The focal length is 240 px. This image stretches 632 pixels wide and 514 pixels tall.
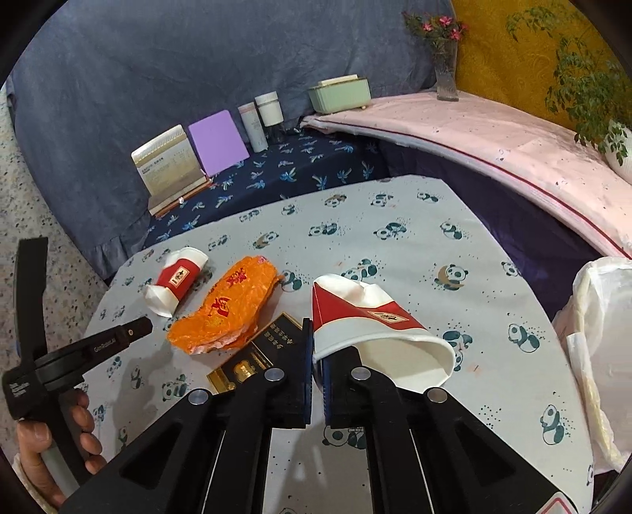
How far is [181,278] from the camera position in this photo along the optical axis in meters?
0.26

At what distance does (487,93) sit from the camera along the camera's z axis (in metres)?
0.66

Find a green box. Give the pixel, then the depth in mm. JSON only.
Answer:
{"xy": [340, 95], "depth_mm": 661}

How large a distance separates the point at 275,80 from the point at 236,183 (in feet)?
1.52

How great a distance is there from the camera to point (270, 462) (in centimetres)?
13.1

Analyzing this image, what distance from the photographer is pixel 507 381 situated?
4.85 inches

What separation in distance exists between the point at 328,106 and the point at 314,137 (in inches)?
5.22

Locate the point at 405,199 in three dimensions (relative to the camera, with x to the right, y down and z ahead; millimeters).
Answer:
(123, -92, 317)

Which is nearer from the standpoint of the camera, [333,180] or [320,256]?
[320,256]

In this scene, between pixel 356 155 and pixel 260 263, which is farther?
pixel 356 155

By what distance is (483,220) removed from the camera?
0.51m

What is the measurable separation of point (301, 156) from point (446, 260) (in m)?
0.56

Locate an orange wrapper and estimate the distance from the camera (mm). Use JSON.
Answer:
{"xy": [225, 312], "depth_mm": 219}

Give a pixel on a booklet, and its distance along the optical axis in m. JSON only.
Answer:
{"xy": [170, 166], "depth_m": 0.689}

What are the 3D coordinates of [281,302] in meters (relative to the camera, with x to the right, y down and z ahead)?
(-0.036, 0.036, 0.239)

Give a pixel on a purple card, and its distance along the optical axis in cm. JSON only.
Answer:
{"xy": [217, 142], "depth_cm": 73.5}

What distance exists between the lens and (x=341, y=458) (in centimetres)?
12.5

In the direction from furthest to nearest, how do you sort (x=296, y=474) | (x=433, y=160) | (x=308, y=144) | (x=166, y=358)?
(x=308, y=144), (x=433, y=160), (x=166, y=358), (x=296, y=474)

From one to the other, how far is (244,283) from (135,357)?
0.18m

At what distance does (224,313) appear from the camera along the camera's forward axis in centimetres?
21.9

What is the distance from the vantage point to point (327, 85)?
635mm

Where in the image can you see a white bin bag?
(600,356)

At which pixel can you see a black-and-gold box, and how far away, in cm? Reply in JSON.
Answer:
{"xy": [257, 356], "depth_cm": 18.6}
